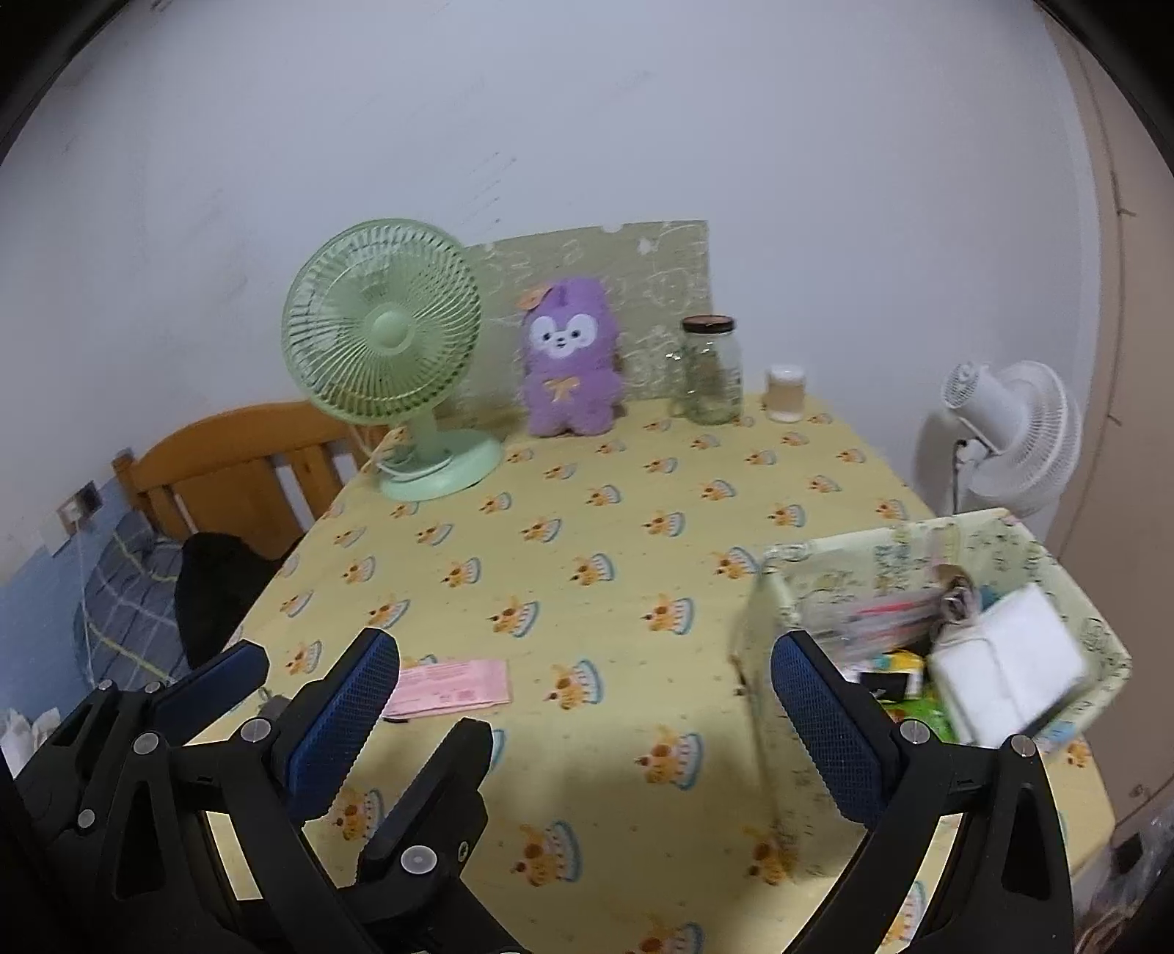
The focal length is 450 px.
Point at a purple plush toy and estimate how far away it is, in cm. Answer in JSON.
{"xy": [572, 385], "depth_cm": 57.4}
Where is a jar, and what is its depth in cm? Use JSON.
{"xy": [706, 359], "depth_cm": 54.4}
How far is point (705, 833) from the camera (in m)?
0.180
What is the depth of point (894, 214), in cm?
49.1
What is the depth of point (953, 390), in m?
0.527
